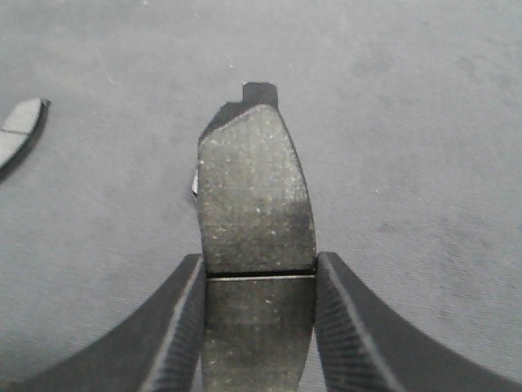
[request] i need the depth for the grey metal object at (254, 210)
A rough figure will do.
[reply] 12 cm
